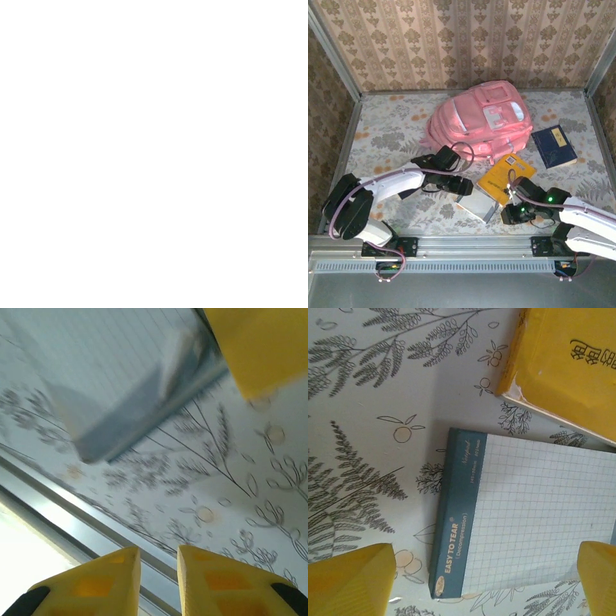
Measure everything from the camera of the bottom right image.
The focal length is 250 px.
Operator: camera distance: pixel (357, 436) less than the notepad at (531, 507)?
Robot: yes
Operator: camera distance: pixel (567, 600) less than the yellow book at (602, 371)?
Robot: no
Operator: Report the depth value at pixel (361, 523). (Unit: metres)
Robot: 0.127 m
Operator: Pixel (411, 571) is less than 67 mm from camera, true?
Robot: no
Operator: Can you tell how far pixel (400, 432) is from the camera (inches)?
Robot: 4.9 in
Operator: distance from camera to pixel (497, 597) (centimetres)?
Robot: 16.4 cm
